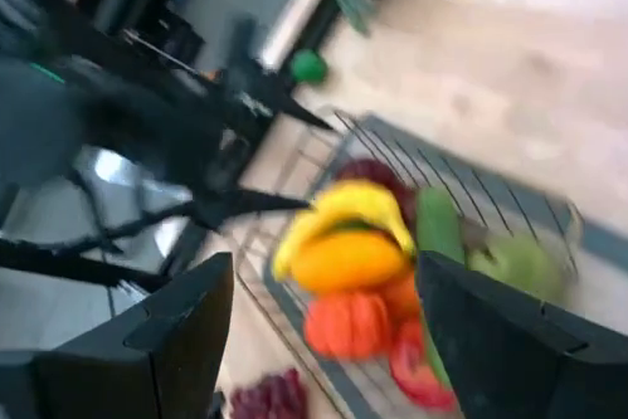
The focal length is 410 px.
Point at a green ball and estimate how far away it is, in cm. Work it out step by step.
Pixel: (310, 67)
Endpoints: (291, 66), (326, 66)
Span in pixels = 326 - 291 = 35 px
Physical span ≈ 5.7 cm
Depth = focal length × physical span / span in pixels = 410 × 5.7 / 35 = 66.8 cm
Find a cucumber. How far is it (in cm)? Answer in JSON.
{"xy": [438, 218], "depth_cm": 34.0}
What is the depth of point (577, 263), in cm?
33.3
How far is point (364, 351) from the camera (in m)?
0.33
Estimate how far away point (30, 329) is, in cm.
424.6
